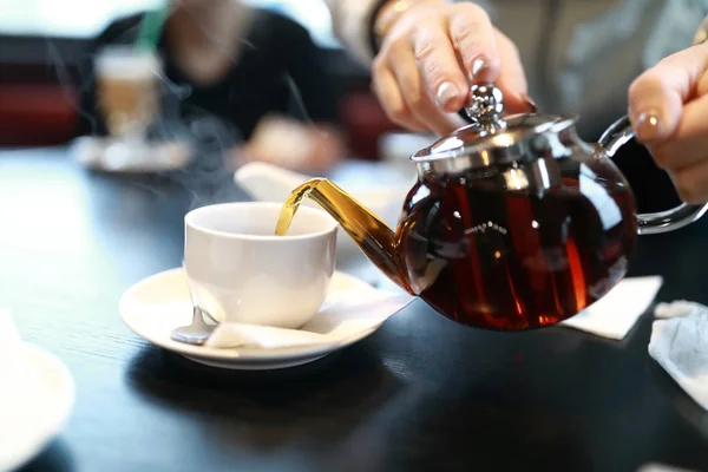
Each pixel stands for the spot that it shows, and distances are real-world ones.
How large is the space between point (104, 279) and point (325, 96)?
1.64 metres

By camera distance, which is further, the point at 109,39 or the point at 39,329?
the point at 109,39

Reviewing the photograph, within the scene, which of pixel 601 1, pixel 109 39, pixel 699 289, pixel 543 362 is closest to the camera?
pixel 543 362

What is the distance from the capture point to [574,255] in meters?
0.45

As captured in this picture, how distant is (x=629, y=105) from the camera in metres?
0.49

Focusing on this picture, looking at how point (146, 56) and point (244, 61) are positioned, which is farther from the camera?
point (244, 61)

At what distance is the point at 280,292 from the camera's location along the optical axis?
513mm

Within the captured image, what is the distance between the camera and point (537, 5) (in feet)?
5.42

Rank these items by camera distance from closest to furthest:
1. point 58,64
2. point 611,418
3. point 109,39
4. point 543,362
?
1. point 611,418
2. point 543,362
3. point 109,39
4. point 58,64

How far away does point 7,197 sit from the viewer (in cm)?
104

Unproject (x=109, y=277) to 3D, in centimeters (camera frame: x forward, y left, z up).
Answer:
(69, 24, -4)

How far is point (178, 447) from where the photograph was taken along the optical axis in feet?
1.28

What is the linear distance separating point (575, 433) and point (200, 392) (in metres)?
0.23

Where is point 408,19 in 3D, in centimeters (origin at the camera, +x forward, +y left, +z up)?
(88, -7, 26)

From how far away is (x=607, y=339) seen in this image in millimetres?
575

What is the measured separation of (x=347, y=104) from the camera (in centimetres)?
275

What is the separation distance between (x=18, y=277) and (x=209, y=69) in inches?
58.9

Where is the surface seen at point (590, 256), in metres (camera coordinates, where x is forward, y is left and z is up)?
(0.46, -0.15, -0.01)

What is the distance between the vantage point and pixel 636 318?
614 mm

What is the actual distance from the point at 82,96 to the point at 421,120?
1570mm

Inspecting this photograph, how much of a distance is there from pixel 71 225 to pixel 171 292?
1.09 ft

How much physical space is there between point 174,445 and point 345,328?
0.62ft

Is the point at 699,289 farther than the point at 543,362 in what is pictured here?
Yes
